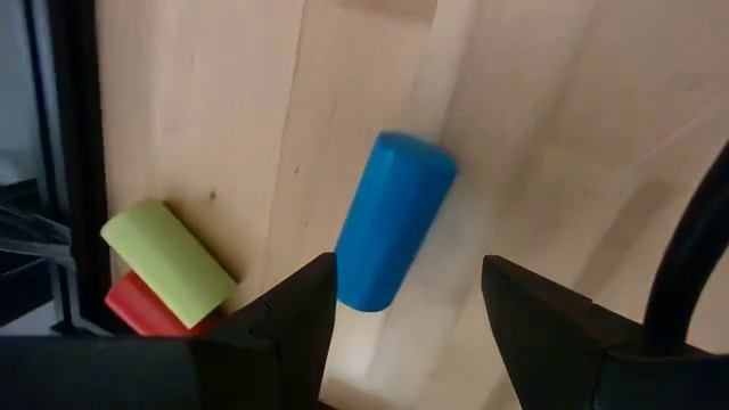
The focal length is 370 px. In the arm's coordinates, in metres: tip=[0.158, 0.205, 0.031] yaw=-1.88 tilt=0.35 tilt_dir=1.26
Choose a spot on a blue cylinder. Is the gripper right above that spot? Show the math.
Blue cylinder: at (392, 222)
Where the gripper would land: (417, 244)
Gap right in the image ≈ -0.008 m
Gap up in the image ≈ 0.009 m
Image right, in the arm's axes = (cos(yaw), sin(yaw)) = (cos(-1.88), sin(-1.88)) = (-0.304, -0.953)
Image up, in the arm's axes = (-sin(yaw), cos(yaw)) = (0.953, -0.304)
Move = gap right * image right + gap up * image up = -0.008 * (-0.304, -0.953) + 0.009 * (0.953, -0.304) = (0.011, 0.005) m
Goal = tip + move = (0.158, 0.205) + (0.011, 0.005) = (0.169, 0.210) m
Length of the move = sqrt(0.011^2 + 0.005^2) = 0.012 m
Lined up (within 0.02 m)? 0.012 < 0.02, so yes
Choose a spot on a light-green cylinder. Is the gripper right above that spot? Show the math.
Light-green cylinder: at (171, 262)
Where the gripper would land: (417, 244)
Gap right in the image ≈ -0.115 m
Gap up in the image ≈ -0.026 m
Image right, in the arm's axes = (cos(yaw), sin(yaw)) = (cos(-1.88), sin(-1.88)) = (-0.304, -0.953)
Image up, in the arm's axes = (-sin(yaw), cos(yaw)) = (0.953, -0.304)
Move = gap right * image right + gap up * image up = -0.115 * (-0.304, -0.953) + (-0.026) * (0.953, -0.304) = (0.010, 0.117) m
Goal = tip + move = (0.158, 0.205) + (0.010, 0.117) = (0.168, 0.322) m
Length of the move = sqrt(0.010^2 + 0.117^2) = 0.117 m
Lined up (within 0.02 m)? 0.117 >= 0.02, so no
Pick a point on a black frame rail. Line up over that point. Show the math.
Black frame rail: at (68, 171)
Where the gripper would land: (417, 244)
Gap right in the image ≈ -0.173 m
Gap up in the image ≈ 0.013 m
Image right, in the arm's axes = (cos(yaw), sin(yaw)) = (cos(-1.88), sin(-1.88)) = (-0.304, -0.953)
Image up, in the arm's axes = (-sin(yaw), cos(yaw)) = (0.953, -0.304)
Move = gap right * image right + gap up * image up = -0.173 * (-0.304, -0.953) + 0.013 * (0.953, -0.304) = (0.065, 0.161) m
Goal = tip + move = (0.158, 0.205) + (0.065, 0.161) = (0.223, 0.366) m
Length of the move = sqrt(0.065^2 + 0.161^2) = 0.174 m
Lined up before moving (within 0.02 m)? 0.174 >= 0.02, so no
